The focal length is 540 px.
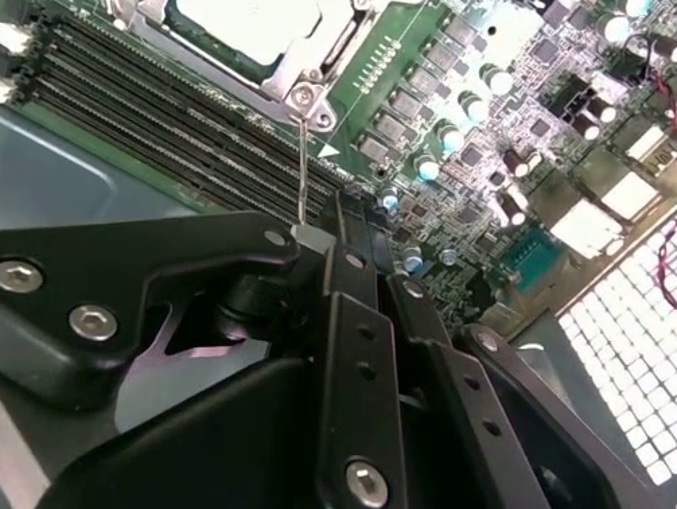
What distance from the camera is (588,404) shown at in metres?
0.186

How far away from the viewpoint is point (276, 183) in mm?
220

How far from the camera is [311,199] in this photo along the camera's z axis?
0.224 metres

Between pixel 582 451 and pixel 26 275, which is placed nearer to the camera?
pixel 26 275

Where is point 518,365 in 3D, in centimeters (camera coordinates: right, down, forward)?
(3.8, 2.4, 11.5)

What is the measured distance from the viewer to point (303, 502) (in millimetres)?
62

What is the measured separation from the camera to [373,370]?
0.274ft

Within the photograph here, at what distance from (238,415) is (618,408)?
0.150 meters

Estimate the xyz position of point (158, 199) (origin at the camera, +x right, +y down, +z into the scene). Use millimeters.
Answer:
(-75, -23, 218)

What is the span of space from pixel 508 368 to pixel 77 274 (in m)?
0.084

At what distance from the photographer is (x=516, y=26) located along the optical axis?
193 mm

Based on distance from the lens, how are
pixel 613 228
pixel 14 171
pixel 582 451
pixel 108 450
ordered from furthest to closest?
1. pixel 613 228
2. pixel 14 171
3. pixel 582 451
4. pixel 108 450

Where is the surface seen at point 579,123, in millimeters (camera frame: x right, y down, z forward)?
(91, -50, 206)

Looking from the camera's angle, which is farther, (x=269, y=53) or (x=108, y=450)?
(x=269, y=53)

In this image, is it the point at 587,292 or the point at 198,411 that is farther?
the point at 587,292

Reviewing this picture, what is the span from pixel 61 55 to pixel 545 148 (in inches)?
7.40

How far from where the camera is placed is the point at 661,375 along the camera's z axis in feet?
0.555

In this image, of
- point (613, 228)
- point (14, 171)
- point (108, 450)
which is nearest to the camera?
point (108, 450)

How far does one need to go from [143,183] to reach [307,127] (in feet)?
0.238

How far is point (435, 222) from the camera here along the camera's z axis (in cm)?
23.5

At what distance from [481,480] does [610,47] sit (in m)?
0.182

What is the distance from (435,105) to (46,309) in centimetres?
17.1

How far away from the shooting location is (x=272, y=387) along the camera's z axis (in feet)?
0.261
